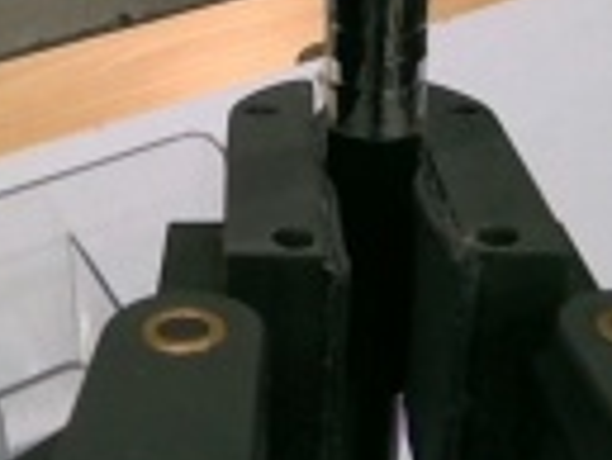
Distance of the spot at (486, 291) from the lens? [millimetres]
79
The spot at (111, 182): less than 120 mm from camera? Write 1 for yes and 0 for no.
0
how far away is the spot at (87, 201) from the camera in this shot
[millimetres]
278
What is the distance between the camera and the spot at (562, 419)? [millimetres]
74
